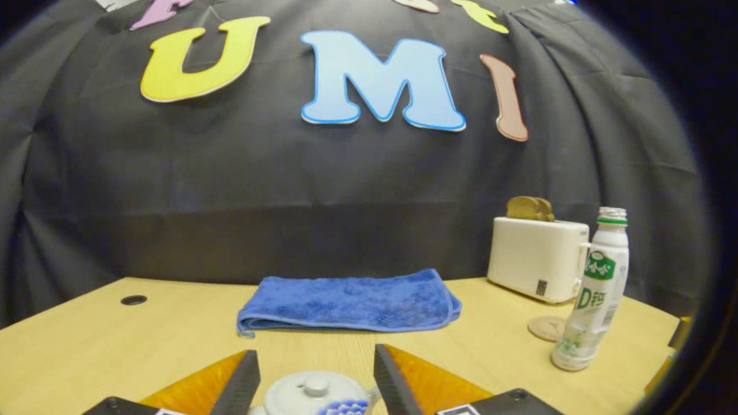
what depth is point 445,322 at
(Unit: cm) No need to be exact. Approximately 36 cm.
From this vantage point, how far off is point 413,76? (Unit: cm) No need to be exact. About 58 cm.
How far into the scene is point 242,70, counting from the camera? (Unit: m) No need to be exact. Roughly 0.50 m from the viewpoint.
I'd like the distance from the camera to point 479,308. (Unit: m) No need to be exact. Looks like 0.43 m.
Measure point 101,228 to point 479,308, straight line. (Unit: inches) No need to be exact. Straight line: 35 in.
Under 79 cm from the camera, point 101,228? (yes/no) yes
